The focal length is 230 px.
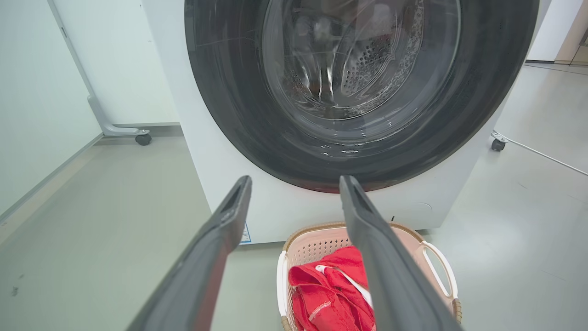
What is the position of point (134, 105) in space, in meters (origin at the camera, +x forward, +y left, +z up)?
(0.921, 0.664, 0.291)

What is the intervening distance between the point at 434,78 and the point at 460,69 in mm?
38

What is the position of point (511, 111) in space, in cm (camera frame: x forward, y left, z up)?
(141.4, -142.3, 41.9)

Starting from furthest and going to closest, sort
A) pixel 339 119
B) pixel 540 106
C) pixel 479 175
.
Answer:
pixel 540 106 > pixel 479 175 > pixel 339 119

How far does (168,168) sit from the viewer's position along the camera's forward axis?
922mm

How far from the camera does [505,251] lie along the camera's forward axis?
0.631 meters

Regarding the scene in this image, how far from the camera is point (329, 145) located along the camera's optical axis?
0.426 m

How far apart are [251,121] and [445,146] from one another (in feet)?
1.184

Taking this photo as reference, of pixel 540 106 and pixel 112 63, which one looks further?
pixel 540 106

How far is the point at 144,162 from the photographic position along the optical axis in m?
0.952

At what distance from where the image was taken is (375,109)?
0.424m

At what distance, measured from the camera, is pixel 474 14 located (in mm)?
301

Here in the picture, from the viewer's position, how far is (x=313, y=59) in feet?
1.201

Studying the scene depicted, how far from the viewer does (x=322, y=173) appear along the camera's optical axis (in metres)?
0.436

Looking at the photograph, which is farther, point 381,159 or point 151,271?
point 151,271

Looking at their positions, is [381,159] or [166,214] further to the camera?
[166,214]

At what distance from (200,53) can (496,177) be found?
114.6cm

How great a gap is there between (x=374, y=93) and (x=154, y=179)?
0.842 m

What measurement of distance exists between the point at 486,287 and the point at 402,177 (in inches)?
15.89

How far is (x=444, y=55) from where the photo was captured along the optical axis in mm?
352

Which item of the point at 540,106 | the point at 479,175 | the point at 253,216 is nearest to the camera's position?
the point at 253,216

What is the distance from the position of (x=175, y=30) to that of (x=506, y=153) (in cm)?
140.5

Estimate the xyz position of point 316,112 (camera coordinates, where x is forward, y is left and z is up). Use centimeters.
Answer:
(41.2, -4.1, 11.5)
